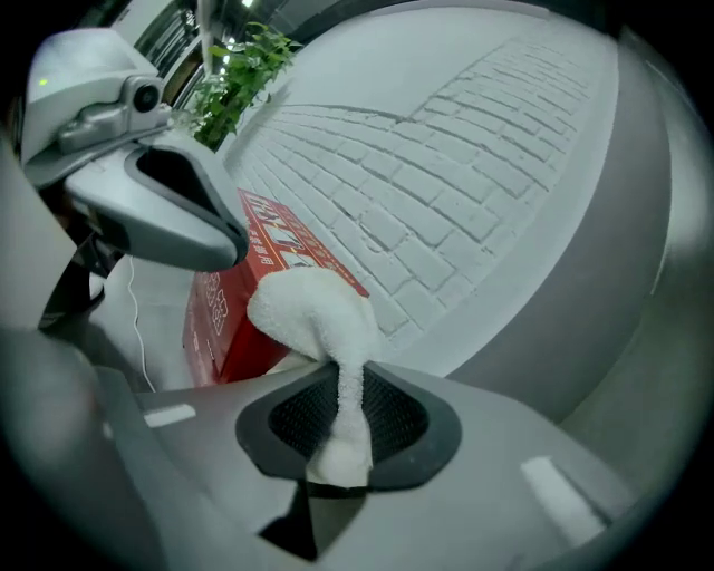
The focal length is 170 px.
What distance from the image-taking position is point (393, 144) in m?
0.357

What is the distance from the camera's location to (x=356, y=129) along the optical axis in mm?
422

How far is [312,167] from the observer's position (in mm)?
498

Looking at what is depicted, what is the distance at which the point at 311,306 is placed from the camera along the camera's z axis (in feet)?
0.361

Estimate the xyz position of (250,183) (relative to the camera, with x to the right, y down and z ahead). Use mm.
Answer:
(-565, -529, 752)

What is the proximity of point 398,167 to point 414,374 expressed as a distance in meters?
0.418

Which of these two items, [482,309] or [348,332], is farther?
[482,309]

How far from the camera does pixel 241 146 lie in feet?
3.402

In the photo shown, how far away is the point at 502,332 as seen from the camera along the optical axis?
0.191m

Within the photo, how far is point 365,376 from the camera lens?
9.7 cm

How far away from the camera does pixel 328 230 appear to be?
1.417 feet

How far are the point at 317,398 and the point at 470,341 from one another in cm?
25.8

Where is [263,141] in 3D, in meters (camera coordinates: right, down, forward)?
(-0.558, -0.860, 0.781)

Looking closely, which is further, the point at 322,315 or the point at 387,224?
the point at 387,224

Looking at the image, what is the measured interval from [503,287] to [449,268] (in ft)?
0.324

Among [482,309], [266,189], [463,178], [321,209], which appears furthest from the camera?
[266,189]

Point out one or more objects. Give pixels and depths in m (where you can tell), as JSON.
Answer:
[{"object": "red fire extinguisher box", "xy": [222, 325]}, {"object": "white brick wall", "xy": [446, 189], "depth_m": 0.290}]

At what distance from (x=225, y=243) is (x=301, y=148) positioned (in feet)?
2.350
